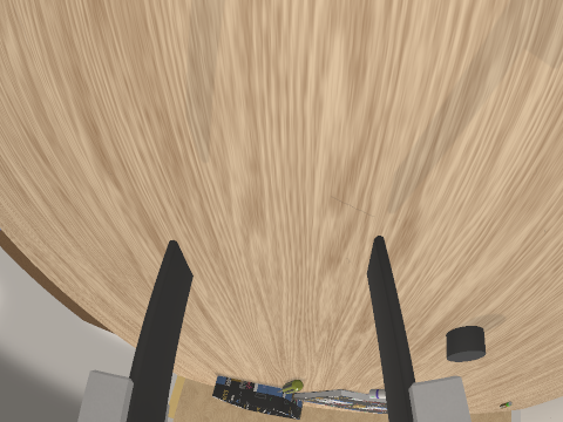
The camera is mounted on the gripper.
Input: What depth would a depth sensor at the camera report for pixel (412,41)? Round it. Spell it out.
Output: six centimetres
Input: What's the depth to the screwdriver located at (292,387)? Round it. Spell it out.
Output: thirty-nine centimetres
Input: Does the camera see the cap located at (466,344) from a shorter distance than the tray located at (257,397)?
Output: yes
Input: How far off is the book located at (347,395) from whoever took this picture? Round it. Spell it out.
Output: forty-one centimetres
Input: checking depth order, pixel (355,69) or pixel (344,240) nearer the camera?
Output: pixel (355,69)
